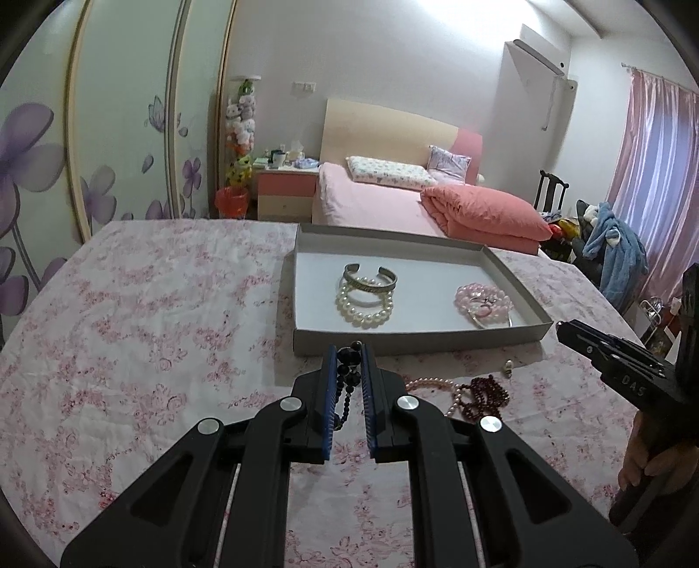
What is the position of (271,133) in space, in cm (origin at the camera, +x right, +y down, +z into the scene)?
(-62.2, -122.1, 188.5)

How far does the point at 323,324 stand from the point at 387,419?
0.666ft

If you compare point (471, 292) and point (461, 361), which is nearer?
point (461, 361)

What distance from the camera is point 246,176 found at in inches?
73.25

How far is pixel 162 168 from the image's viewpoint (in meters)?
1.093

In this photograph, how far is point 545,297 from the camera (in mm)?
396

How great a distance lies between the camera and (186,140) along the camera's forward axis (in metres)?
1.269

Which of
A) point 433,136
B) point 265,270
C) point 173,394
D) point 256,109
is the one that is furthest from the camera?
point 433,136

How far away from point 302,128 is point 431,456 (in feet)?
7.545

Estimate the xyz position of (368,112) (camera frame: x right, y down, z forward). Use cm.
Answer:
(16.4, -138.2, 185.8)

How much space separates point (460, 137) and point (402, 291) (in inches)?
93.03

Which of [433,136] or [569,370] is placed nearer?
[569,370]

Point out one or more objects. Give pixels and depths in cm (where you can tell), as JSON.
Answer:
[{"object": "dark red bead bracelet", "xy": [487, 398]}, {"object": "silver cuff", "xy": [370, 279], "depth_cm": 33.2}, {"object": "pink pearl strand", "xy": [430, 382]}, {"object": "shallow grey box tray", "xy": [419, 338], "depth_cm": 23.7}, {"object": "black bead string", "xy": [347, 385]}, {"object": "white pearl bracelet", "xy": [365, 310]}]

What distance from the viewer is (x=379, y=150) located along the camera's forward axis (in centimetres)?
204.3

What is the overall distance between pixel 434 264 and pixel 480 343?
0.570 feet

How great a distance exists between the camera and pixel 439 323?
29.8cm

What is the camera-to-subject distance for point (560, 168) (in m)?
2.181

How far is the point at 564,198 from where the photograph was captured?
218.1cm
